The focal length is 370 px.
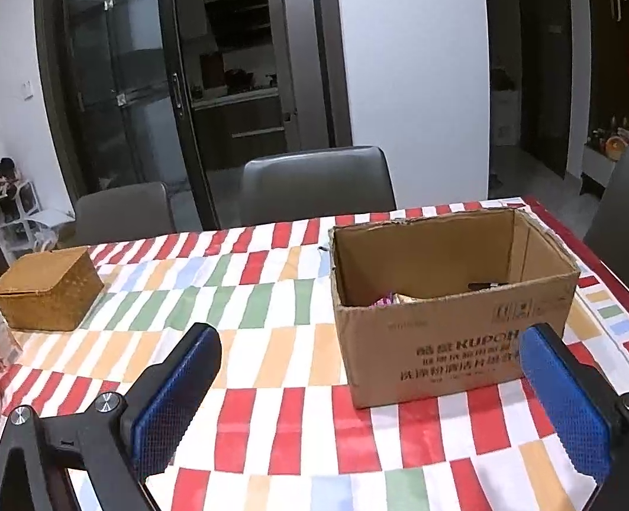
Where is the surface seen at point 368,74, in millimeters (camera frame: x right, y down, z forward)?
(195, -696, 1269)

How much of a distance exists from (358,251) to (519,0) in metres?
3.63

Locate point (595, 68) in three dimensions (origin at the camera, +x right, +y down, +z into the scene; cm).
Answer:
(184.7, -123.5, 164.6)

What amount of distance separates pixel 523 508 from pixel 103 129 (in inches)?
81.28

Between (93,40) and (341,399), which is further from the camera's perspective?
(93,40)

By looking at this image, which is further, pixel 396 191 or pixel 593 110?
pixel 593 110

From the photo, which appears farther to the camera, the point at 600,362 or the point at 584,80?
the point at 584,80

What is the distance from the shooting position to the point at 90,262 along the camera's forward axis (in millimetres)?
636

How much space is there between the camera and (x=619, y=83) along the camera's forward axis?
1637mm

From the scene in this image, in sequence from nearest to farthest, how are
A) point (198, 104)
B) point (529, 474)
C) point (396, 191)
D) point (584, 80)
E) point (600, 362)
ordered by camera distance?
point (529, 474), point (600, 362), point (396, 191), point (584, 80), point (198, 104)

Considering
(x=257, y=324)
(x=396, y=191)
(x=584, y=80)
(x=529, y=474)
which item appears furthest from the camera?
(x=584, y=80)

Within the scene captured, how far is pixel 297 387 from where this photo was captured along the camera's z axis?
410 millimetres

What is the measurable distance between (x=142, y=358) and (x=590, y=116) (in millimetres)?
2755

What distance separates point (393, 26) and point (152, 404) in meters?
1.44

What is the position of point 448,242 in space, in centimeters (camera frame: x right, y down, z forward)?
(15.9, -1.4, 41.1)

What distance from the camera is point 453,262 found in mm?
424

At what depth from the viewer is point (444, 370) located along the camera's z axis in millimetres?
327

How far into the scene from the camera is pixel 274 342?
481 millimetres

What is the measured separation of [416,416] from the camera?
13.64 inches

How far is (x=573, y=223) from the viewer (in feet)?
6.03

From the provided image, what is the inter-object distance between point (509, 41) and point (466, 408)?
12.086ft

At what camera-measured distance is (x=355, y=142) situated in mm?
1426

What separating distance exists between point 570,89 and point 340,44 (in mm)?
2057
